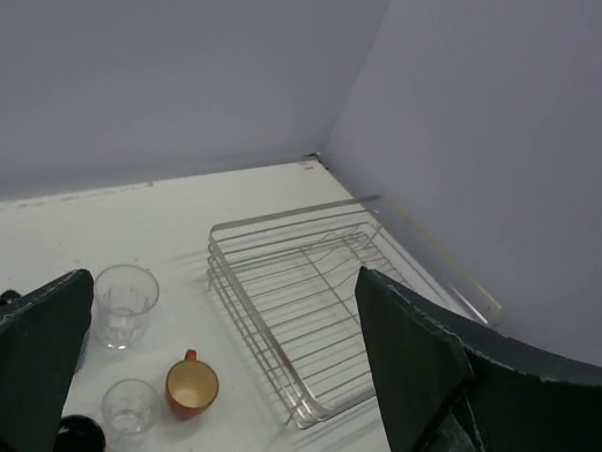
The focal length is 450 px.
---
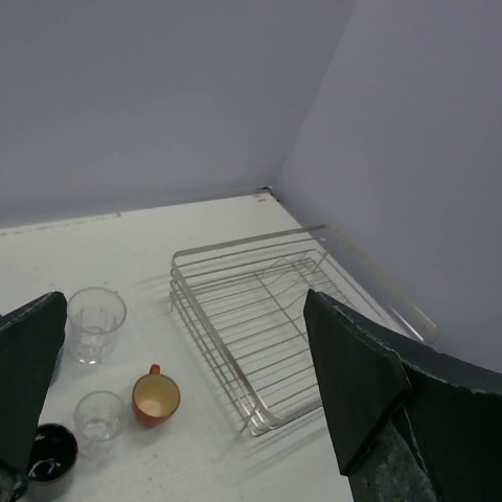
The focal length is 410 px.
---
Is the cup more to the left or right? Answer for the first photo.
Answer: left
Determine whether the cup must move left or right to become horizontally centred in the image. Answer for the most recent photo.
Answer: right
